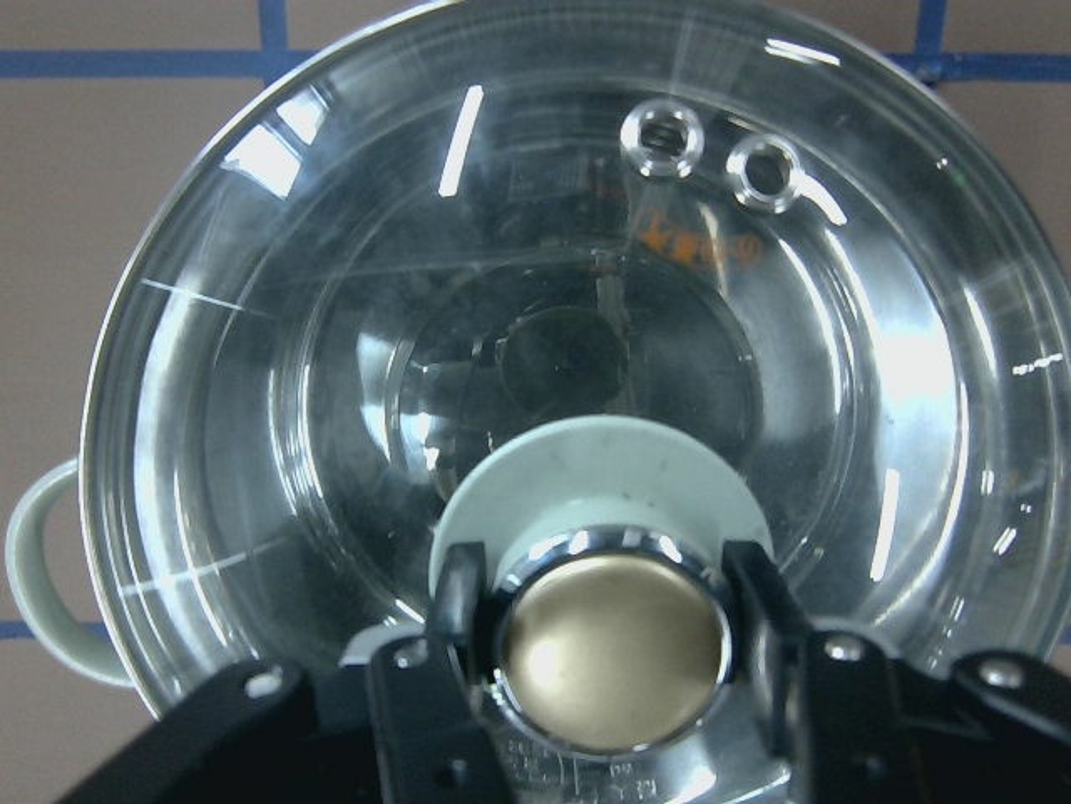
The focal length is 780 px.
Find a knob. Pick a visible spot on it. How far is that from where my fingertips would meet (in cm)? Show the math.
Where the fingertips would meet: pixel (605, 589), depth ≈ 15.9 cm
Knob: pixel (614, 645), depth ≈ 13.4 cm
Ahead = object depth − fingertip depth = 13.4 − 15.9 = -2.5 cm
Right of the fingertips ≈ 0.0 cm
Down from the fingertips ≈ 0.4 cm
Distance = √(ahead² + right² + down²) = √((-2.5)² + 0.0² + 0.4²) = 2.5 cm
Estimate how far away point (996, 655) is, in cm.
10.6
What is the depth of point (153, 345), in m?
0.180
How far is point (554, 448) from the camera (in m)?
0.152
